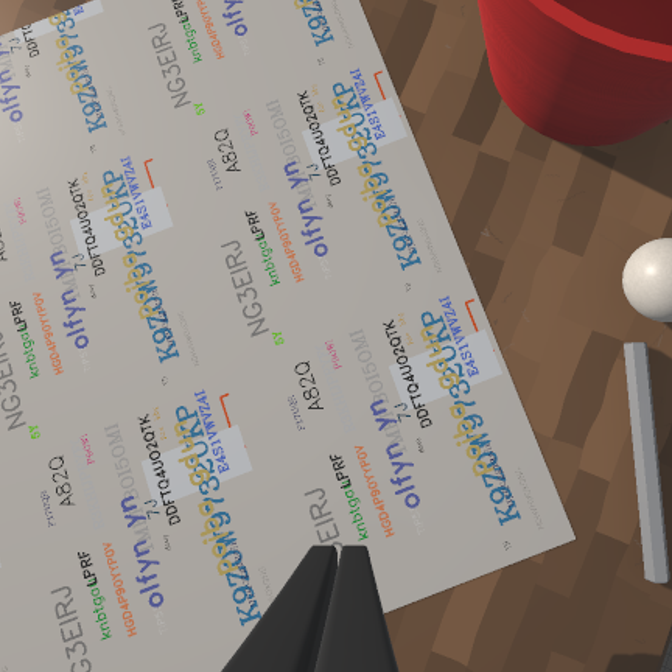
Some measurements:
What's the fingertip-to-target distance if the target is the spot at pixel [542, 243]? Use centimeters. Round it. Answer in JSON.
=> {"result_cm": 11}
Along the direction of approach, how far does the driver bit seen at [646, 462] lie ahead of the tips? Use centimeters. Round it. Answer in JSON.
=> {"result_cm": 3}
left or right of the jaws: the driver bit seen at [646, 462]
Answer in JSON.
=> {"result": "right"}
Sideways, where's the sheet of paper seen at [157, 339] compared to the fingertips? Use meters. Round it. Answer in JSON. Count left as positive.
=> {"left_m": 0.06}
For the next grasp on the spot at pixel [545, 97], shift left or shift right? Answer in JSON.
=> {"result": "right"}
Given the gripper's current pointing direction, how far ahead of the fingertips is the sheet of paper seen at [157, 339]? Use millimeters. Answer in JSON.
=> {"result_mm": 51}
